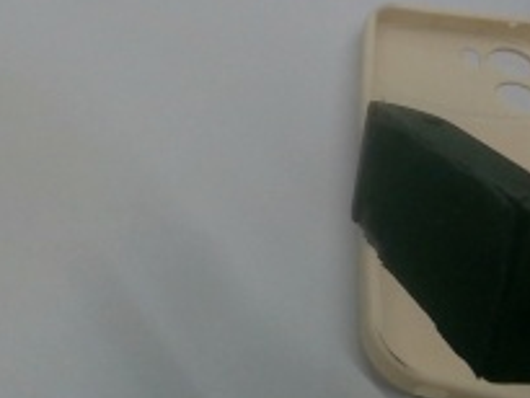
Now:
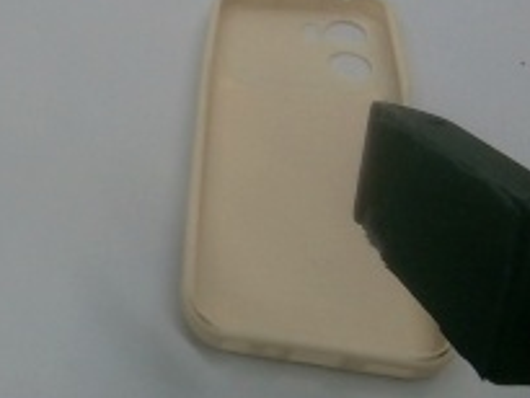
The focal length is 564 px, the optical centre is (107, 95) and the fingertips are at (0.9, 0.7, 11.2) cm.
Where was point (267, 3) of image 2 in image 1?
[422, 24]
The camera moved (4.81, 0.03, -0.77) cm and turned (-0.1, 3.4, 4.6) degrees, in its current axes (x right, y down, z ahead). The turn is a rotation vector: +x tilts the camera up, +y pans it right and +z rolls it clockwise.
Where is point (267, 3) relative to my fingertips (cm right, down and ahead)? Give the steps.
Same point in image 1: (422, 24)
Lens distortion: small
With the camera's turn undone = (422, 24) rotated by (0.1, -3.4, -4.6) degrees = (373, 2)
Shift in x = 373 - 267 = 106 px
Pixels from centre = 373 - 107 = 266 px
Depth = (focal length * move right - pixels from centre * move ahead) / shift = (564 * 4.81 - 266 * (-0.77)) / 106 = (2712.84 - (-204.82)) / 106 = 2917.66 / 106 = 27.5 cm
Right of the camera = (x - centre x) * depth / focal length = (267 - 107) * 27.5 / 564 = 7.8 cm
Down from the camera = (y - centre y) * depth / focal length = (3 - 95) * 27.5 / 564 = -4.5 cm
From the fingertips = (right, down, depth) - fingertips = (7.8, -4.5, 27.5) - (0.9, 0.7, 11.2) = (6.9, -5.2, 16.3) cm
Between the fingers? no
